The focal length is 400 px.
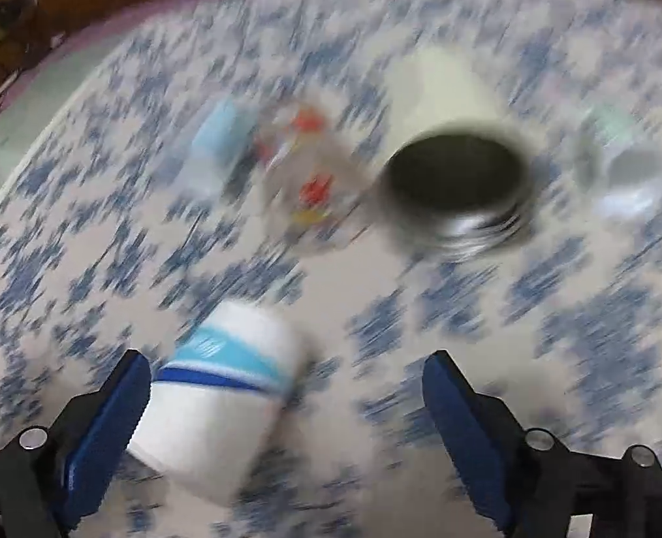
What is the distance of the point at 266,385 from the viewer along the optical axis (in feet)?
0.574

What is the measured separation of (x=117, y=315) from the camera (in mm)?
255

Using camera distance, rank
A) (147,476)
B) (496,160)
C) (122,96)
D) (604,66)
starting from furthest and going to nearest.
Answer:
(122,96) → (604,66) → (496,160) → (147,476)

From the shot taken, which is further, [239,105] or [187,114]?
[187,114]

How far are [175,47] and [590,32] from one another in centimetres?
58.1

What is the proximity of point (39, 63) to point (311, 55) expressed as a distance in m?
1.505

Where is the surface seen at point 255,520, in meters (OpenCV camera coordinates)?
(-0.034, 0.127, 0.171)

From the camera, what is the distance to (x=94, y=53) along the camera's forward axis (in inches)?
24.78

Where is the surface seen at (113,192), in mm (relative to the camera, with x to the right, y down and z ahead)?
(-204, -72, 336)

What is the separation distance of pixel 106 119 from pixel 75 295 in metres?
0.277

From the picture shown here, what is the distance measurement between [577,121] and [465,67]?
13.7 centimetres

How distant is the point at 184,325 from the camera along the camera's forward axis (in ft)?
0.792

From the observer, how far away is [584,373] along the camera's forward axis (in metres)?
0.179

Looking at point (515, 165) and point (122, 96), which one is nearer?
point (515, 165)

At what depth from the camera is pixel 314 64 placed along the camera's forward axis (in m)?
0.385

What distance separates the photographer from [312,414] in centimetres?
19.8

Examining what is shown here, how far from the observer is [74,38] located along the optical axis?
3.975 feet

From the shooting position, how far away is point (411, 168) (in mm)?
212

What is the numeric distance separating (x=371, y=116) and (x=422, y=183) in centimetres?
12.2

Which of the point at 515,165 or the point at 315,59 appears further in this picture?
the point at 315,59

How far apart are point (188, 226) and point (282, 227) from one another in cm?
7.6

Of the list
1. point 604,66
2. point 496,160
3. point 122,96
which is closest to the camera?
point 496,160

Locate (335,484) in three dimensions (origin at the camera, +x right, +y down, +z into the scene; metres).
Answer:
(0.005, 0.105, 0.176)
